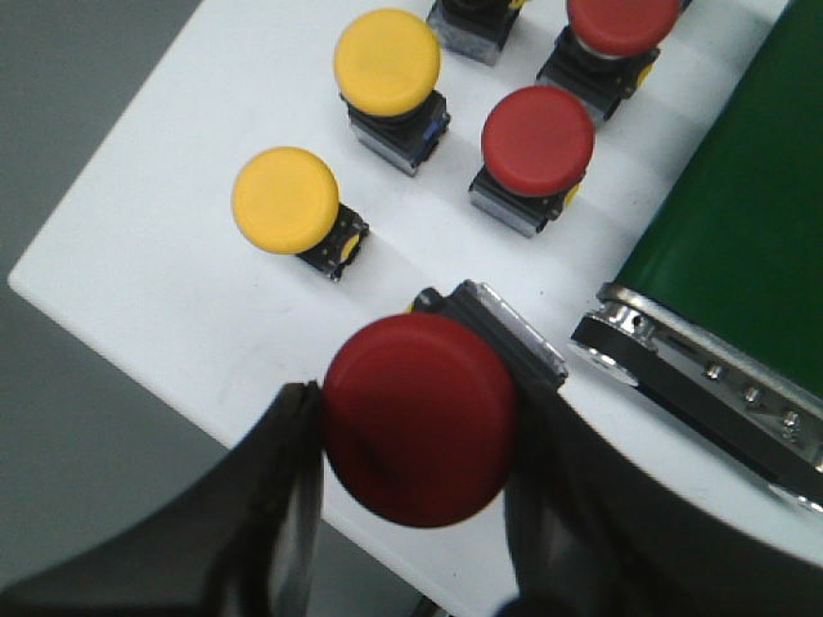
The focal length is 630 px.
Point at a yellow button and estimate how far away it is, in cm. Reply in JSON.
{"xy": [387, 54], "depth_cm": 22.5}
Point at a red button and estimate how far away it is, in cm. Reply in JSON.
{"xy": [418, 395], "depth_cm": 11.3}
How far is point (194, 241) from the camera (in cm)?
29.9
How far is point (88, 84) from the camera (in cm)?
111.9
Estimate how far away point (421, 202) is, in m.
0.294
